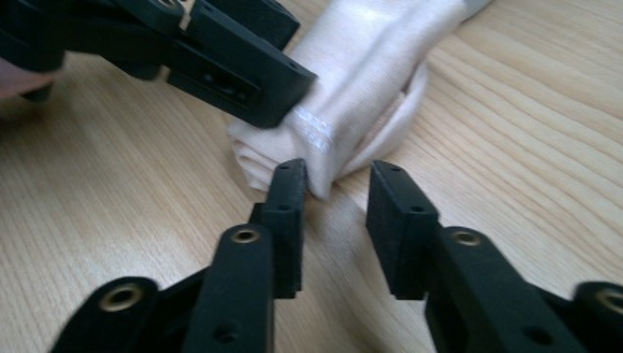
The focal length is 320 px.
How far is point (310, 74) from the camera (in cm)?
9.1
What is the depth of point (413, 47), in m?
0.092
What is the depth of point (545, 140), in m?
0.125
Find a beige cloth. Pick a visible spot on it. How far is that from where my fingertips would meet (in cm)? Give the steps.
Where the fingertips would meet: pixel (336, 194), depth ≈ 11.2 cm
Beige cloth: pixel (366, 44), depth ≈ 9.8 cm
Ahead = object depth − fingertip depth = 9.8 − 11.2 = -1.4 cm
Right of the fingertips ≈ 0.8 cm
Down from the fingertips ≈ -4.7 cm
Distance = √(ahead² + right² + down²) = √((-1.4)² + 0.8² + (-4.7)²) = 5.0 cm
